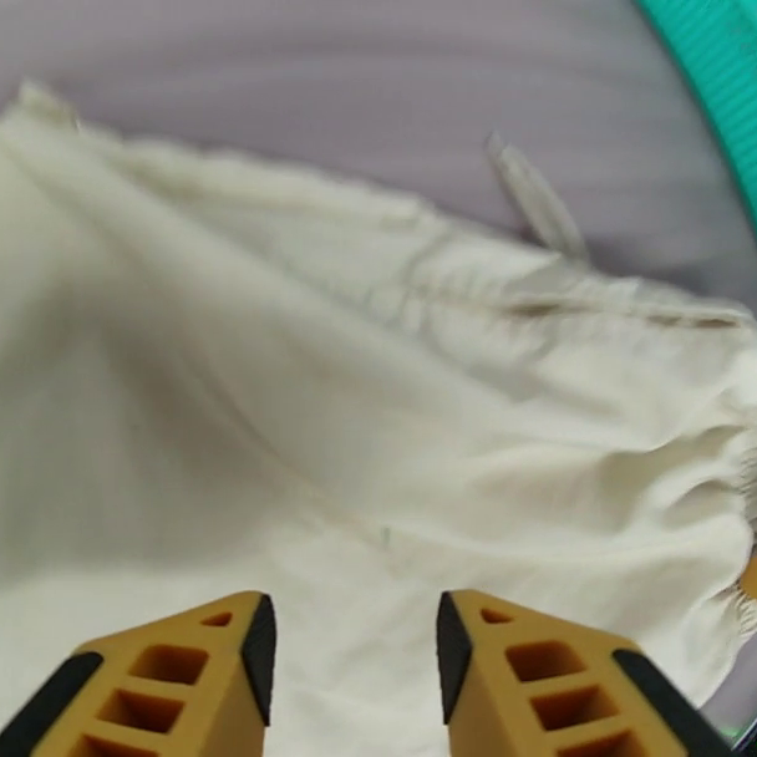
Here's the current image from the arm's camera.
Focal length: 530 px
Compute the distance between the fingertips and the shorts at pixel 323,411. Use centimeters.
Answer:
9.2 cm
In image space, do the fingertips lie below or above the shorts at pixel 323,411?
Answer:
below
